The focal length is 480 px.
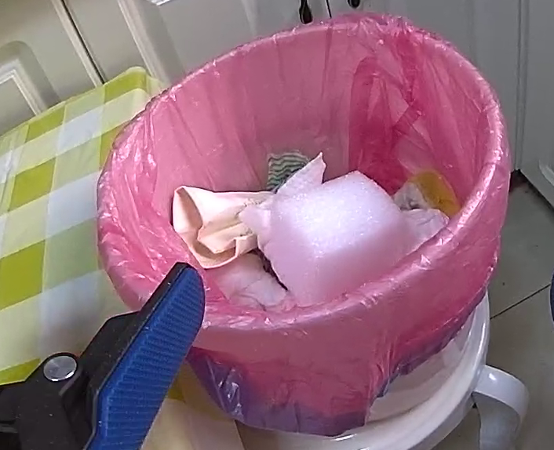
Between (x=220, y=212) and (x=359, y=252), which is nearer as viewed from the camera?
(x=359, y=252)

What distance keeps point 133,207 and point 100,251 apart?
0.143ft

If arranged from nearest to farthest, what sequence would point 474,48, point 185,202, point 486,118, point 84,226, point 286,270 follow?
point 486,118 < point 286,270 < point 185,202 < point 84,226 < point 474,48

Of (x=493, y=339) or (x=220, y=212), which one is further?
(x=493, y=339)

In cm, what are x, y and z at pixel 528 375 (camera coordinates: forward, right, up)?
(73.2, 41.6, -28.0)

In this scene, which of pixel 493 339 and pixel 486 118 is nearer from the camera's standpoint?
pixel 486 118

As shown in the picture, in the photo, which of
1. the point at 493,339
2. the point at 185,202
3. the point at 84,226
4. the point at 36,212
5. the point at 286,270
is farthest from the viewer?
the point at 493,339

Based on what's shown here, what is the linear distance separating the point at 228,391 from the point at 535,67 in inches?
26.59

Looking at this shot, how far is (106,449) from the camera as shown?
73mm

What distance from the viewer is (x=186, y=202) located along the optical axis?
1.113 ft

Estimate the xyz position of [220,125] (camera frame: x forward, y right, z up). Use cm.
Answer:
(36.7, -4.5, 7.5)

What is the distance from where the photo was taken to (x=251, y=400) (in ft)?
0.846

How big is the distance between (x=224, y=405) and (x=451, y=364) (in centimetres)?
18.0

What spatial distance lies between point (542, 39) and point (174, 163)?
576 mm

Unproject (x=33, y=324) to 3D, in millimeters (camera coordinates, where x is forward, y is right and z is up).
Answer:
(329, -186, -81)

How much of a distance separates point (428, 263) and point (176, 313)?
11.3cm

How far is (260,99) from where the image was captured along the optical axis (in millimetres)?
368

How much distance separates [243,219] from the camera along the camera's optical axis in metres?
0.351

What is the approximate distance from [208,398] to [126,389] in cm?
22.6

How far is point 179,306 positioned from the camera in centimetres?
10.9

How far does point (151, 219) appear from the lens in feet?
0.968

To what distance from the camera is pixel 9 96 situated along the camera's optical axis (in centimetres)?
52.6

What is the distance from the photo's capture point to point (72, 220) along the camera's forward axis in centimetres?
38.9
